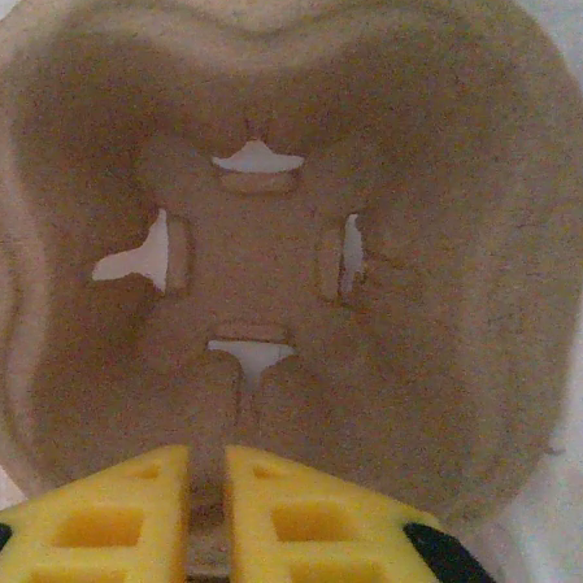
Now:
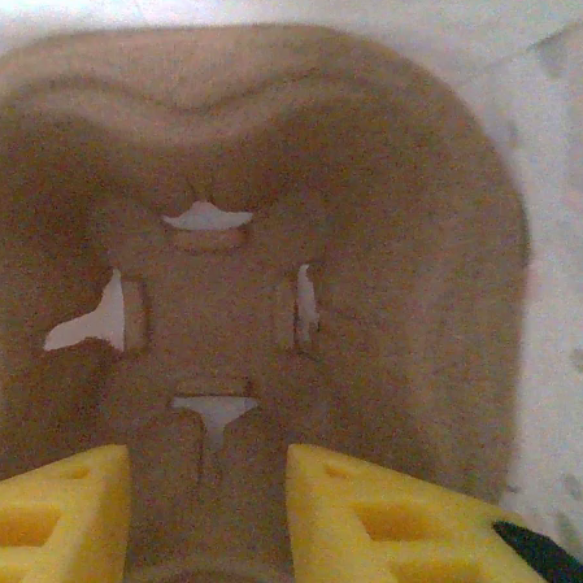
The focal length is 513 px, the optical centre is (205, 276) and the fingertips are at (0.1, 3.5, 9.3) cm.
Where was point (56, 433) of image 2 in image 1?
[99, 364]
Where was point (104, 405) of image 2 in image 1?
[144, 342]
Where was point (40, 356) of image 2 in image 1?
[87, 286]
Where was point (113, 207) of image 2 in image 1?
[165, 143]
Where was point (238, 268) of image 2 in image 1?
[285, 213]
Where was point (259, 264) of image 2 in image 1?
[307, 210]
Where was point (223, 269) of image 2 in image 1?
[271, 214]
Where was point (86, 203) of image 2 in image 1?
[139, 136]
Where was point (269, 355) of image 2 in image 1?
[310, 303]
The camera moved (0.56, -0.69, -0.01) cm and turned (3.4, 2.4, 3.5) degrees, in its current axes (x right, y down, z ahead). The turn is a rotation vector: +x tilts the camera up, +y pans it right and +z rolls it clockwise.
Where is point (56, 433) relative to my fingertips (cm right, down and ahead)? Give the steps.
Same point in image 1: (99, 364)
Lens distortion: small
Without the rotation = (99, 364) rotated by (-3.4, -2.4, -3.5) degrees = (82, 404)
Shift in y = 404 - 433 = -29 px
Pixels from centre = 404 - 276 = 128 px
Depth = (focal length · move down - pixels from centre · move ahead) / shift = (513 · (-0.69) - 128 · (-0.01)) / (-29) = (-353.97 - (-1.28)) / (-29) = -352.69 / (-29) = 12.2 cm
Right of the camera = (x - centre x) · depth / focal length = (56 - 205) · 12.2 / 513 = -3.5 cm
Down from the camera = (y - centre y) · depth / focal length = (433 - 276) · 12.2 / 513 = 3.7 cm
From the fingertips = (right, down, depth) - fingertips = (-3.5, 3.7, 12.2) - (0.1, 3.5, 9.3) = (-3.6, 0.2, 2.9) cm
Between the fingers? no
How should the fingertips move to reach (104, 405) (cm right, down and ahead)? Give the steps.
Same point in image 1: (144, 342)
Lens distortion: small
Without the rotation = (144, 342) rotated by (-3.4, -2.4, -3.5) degrees = (127, 378)
Shift in y = 378 - 405 = -27 px
Pixels from centre = 378 - 276 = 102 px
Depth = (focal length · move down - pixels from centre · move ahead) / shift = (513 · (-0.69) - 102 · (-0.01)) / (-27) = (-353.97 - (-1.02)) / (-27) = -352.95 / (-27) = 13.1 cm
Right of the camera = (x - centre x) · depth / focal length = (104 - 205) · 13.1 / 513 = -2.6 cm
Down from the camera = (y - centre y) · depth / focal length = (405 - 276) · 13.1 / 513 = 3.3 cm
From the fingertips = (right, down, depth) - fingertips = (-2.6, 3.3, 13.1) - (0.1, 3.5, 9.3) = (-2.7, -0.2, 3.8) cm
Between the fingers? no
